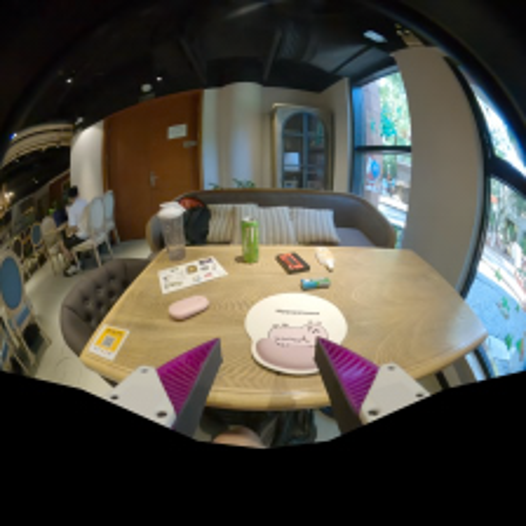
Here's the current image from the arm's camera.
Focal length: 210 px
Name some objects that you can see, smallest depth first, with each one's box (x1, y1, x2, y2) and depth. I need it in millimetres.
- pink case: [256, 338, 317, 371]; 348 mm
- yellow QR code card: [89, 324, 129, 359]; 356 mm
- white round placemat: [244, 294, 348, 376]; 446 mm
- pink case: [169, 296, 209, 322]; 475 mm
- clear plastic pitcher: [157, 202, 186, 261]; 650 mm
- green drink can: [242, 218, 258, 263]; 655 mm
- black and red box: [277, 254, 310, 275]; 675 mm
- white plastic bottle: [315, 247, 333, 270]; 726 mm
- striped pillow: [291, 209, 340, 244]; 1452 mm
- striped pillow: [258, 207, 298, 244]; 1467 mm
- black backpack: [183, 204, 211, 244]; 1521 mm
- striped pillow: [232, 204, 258, 244]; 1539 mm
- striped pillow: [207, 204, 235, 244]; 1603 mm

